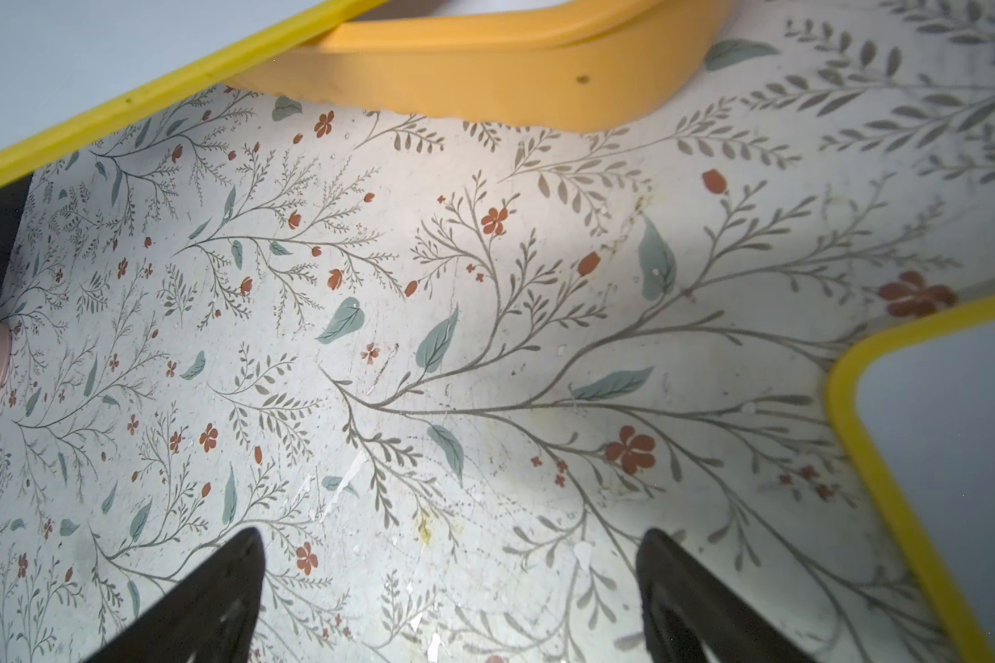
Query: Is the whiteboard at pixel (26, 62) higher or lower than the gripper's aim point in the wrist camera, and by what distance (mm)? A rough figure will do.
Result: up by 113 mm
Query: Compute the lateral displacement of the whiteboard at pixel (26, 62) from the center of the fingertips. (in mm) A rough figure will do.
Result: left by 190 mm
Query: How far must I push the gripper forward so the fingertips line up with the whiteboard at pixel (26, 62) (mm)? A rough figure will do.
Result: 135 mm
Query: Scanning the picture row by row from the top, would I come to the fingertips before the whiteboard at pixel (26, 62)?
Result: no
